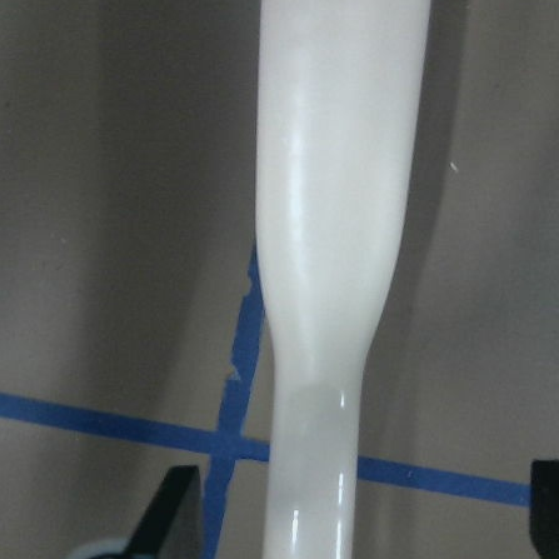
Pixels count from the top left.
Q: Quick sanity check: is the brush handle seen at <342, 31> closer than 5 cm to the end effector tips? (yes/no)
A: no
